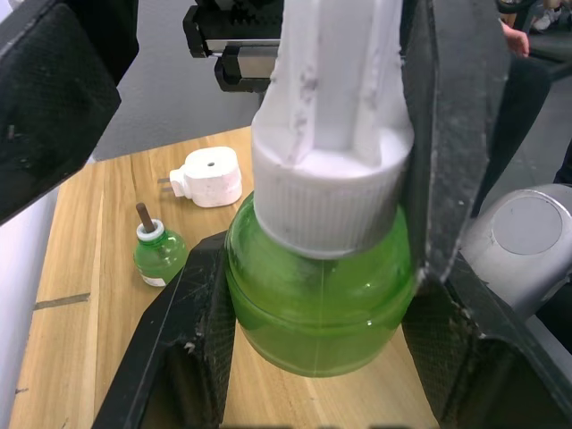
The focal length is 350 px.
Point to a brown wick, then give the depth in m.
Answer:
[146,217], 0.276 m

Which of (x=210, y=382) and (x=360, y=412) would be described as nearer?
(x=210, y=382)

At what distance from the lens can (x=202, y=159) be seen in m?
0.38

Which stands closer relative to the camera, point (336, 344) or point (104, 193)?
point (336, 344)

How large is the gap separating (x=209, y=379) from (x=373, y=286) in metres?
0.03

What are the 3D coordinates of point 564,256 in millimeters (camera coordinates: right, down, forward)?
(226, 35, 278)

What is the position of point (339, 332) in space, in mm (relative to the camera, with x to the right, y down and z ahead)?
(10, 21, 63)

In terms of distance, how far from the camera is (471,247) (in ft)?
1.12

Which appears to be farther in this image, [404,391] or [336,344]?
[404,391]

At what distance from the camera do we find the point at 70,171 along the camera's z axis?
0.07 m

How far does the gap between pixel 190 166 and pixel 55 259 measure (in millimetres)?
161

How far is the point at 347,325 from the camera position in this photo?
0.206ft

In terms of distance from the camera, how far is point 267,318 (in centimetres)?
6.5

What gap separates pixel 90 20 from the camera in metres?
0.07

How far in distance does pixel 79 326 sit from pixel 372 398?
23.0cm

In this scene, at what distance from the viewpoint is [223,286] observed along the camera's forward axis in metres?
0.07

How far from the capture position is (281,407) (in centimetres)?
21.8

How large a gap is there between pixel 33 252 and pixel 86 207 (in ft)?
0.23
